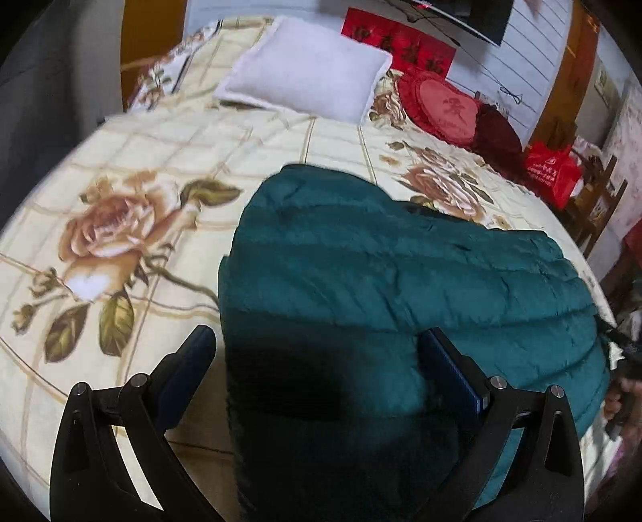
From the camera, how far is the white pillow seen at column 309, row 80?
19.1 in
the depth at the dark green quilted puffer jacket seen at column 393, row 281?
4.7 in
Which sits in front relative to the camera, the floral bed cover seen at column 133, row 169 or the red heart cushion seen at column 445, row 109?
the floral bed cover
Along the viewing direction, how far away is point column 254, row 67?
17.8 in
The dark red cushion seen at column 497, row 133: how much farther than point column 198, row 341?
28.0 in
